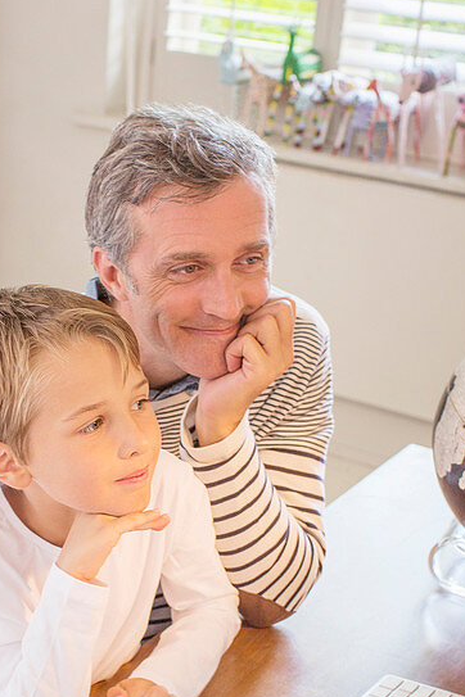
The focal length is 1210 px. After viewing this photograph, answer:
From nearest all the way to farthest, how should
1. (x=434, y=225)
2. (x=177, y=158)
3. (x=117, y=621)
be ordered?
(x=117, y=621)
(x=177, y=158)
(x=434, y=225)

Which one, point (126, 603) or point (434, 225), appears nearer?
point (126, 603)

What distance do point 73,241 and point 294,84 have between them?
906 mm

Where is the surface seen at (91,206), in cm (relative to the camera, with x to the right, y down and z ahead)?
(-17, -17, 143)

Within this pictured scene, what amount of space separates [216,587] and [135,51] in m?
2.92

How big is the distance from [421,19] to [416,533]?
7.29 ft

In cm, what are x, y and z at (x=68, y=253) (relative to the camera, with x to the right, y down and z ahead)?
(-54, -31, 397)

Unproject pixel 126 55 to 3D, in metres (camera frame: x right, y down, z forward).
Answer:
(-0.33, -0.91, 3.85)

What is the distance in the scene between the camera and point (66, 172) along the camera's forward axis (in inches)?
154

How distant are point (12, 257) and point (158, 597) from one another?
116 inches

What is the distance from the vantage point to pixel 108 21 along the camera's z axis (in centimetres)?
373

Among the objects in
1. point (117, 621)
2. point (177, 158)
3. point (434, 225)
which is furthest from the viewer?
point (434, 225)

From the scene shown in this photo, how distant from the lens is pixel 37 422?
103cm

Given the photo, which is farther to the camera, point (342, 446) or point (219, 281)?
point (342, 446)

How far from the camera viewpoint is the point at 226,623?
46.0 inches

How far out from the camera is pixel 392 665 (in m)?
1.23

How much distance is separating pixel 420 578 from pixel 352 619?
14cm

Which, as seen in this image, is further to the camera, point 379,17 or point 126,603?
point 379,17

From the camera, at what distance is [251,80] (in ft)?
11.8

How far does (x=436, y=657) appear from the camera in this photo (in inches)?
49.3

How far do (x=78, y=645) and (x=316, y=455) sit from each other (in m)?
0.60

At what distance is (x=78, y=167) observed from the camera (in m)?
3.89

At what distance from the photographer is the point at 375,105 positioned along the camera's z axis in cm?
341
